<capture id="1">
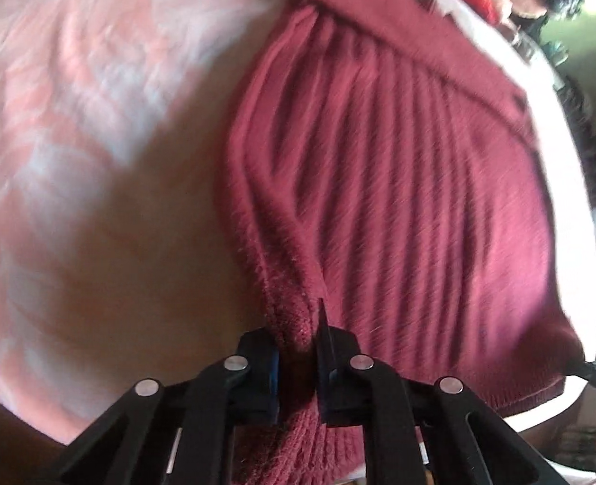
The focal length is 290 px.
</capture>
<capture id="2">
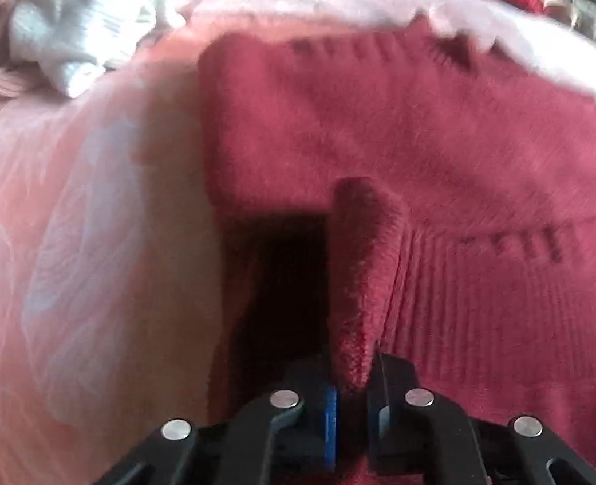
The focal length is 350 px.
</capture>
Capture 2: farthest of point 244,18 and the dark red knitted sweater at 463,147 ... Point 244,18.
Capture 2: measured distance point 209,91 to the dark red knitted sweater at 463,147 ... 0.168 m.
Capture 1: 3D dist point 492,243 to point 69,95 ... 0.395 m.
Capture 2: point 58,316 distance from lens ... 0.156 m.
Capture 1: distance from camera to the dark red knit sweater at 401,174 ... 0.220 m.
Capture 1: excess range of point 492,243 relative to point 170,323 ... 0.101 m.
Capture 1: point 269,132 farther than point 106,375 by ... 0.050 m.
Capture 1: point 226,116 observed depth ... 0.184 m.
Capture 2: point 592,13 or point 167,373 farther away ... Point 592,13.
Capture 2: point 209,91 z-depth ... 0.204 m.
